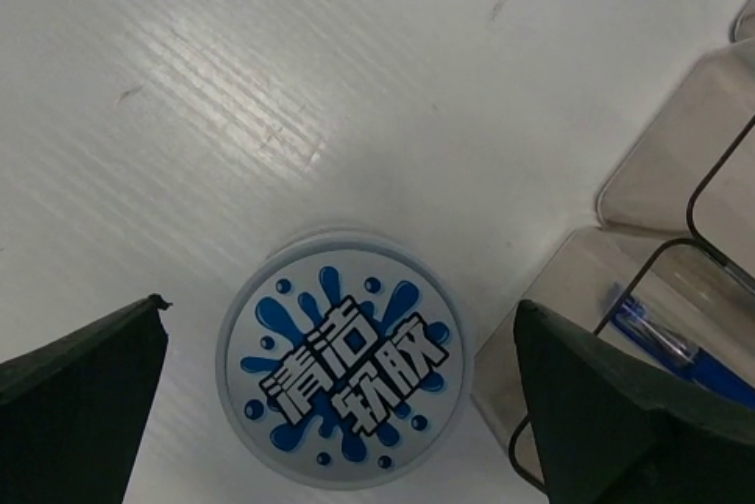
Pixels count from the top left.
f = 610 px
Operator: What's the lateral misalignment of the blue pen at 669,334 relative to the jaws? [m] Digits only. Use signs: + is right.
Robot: 0.117
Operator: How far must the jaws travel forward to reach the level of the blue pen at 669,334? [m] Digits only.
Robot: 0.034
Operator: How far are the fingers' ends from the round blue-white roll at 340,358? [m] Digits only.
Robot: 0.010
